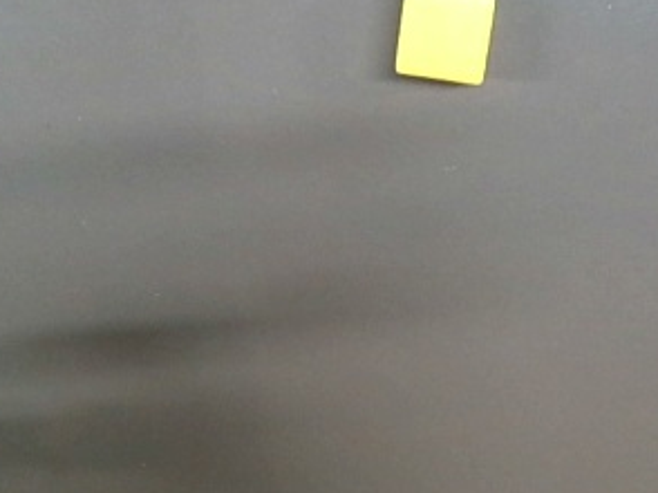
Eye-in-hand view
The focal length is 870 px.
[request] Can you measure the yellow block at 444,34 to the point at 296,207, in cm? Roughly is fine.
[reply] 15 cm
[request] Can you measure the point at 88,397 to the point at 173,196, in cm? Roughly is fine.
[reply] 16 cm
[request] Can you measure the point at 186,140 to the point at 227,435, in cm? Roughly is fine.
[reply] 21 cm
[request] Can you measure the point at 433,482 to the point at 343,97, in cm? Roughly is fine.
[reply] 27 cm
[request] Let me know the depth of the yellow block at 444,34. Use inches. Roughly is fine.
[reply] 19 in
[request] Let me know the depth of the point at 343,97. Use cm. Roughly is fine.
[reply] 54 cm
